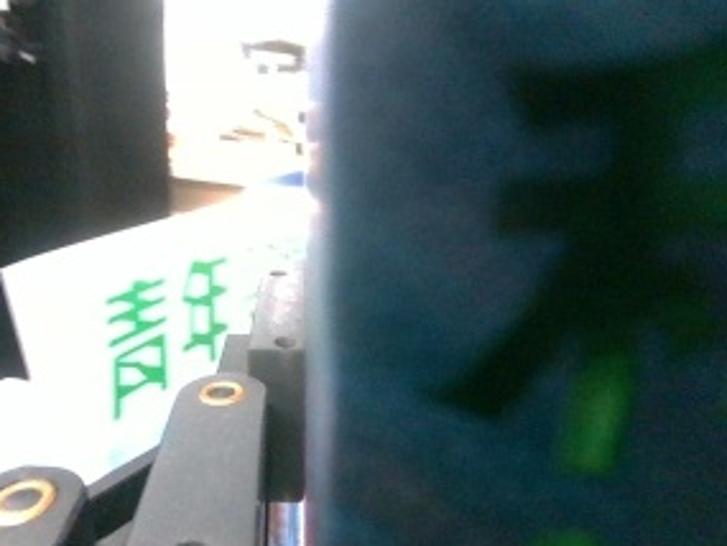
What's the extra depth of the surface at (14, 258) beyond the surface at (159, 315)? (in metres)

~1.07 m

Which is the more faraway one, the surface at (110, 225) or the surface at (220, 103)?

the surface at (220, 103)

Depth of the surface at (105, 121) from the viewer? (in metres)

~1.32 m

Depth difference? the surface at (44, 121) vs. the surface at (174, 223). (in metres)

~1.09 m

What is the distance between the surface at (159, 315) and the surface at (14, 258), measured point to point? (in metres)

~1.33 m

